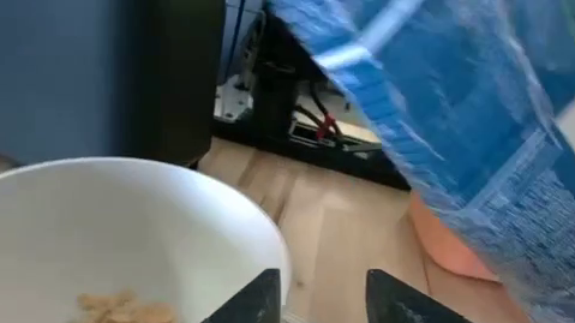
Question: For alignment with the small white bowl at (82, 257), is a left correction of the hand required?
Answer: yes

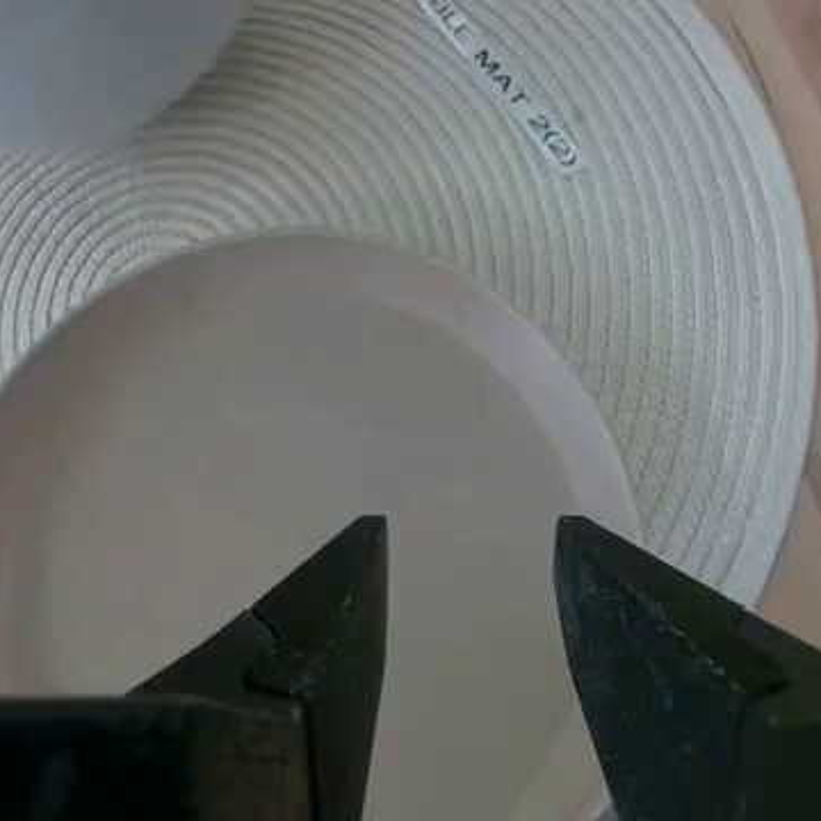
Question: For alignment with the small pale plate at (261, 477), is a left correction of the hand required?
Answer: yes

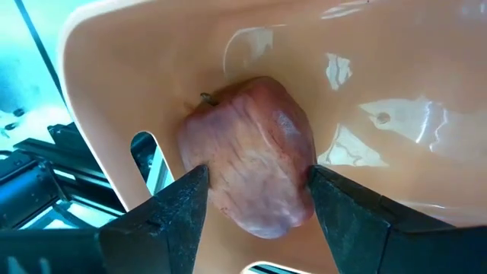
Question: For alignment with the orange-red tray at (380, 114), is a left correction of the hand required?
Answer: no

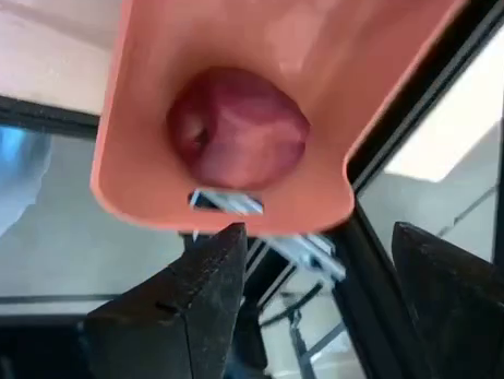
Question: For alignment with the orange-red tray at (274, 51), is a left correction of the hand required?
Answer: yes

